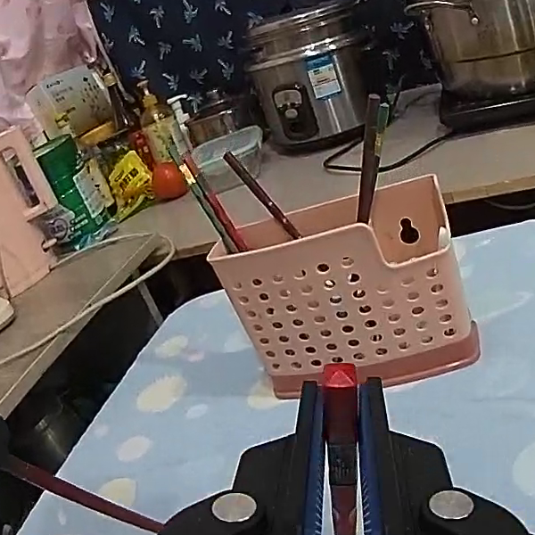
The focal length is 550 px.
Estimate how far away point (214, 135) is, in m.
1.181
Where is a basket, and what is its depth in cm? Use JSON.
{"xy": [372, 293], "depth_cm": 41.8}
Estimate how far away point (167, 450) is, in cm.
46.4
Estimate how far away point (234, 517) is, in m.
0.074
